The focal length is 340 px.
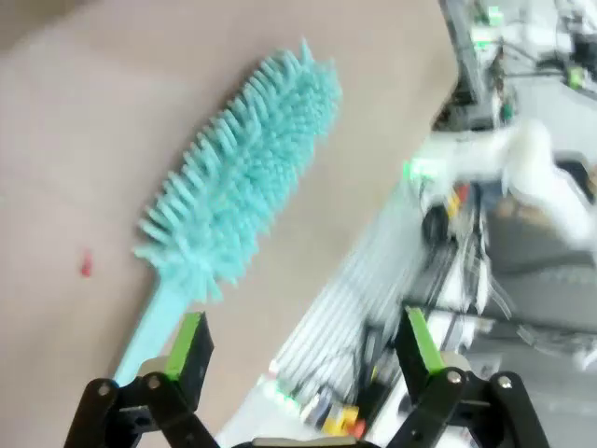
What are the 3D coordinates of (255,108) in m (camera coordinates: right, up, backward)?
(-0.043, 0.117, -0.313)

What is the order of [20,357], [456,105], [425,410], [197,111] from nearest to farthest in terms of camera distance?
1. [425,410]
2. [20,357]
3. [197,111]
4. [456,105]

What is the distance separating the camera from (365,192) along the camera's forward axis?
519 millimetres

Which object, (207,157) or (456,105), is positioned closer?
(207,157)

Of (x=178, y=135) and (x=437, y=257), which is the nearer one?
(x=178, y=135)

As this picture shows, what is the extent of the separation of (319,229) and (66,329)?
324mm

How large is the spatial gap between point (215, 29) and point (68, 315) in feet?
0.996

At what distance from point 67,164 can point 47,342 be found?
0.481 feet

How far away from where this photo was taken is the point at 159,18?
25.4 centimetres

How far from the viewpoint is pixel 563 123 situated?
266.4cm

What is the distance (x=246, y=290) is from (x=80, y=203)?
0.656ft

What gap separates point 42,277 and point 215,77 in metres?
0.244

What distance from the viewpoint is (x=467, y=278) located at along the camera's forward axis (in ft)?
3.659

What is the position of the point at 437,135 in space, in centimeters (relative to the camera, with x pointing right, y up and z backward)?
(38.9, 26.4, -87.7)

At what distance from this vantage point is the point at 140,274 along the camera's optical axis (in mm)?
278

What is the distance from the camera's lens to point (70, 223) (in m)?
0.228

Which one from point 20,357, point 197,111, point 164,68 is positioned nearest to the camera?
point 20,357

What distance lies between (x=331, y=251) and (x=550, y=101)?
3.578m

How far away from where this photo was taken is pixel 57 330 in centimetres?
22.2

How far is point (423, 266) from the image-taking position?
3.464ft

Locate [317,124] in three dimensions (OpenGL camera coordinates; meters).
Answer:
(0.021, 0.120, -0.374)

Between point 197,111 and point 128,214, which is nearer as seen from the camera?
point 128,214

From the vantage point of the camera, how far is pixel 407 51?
59.4cm
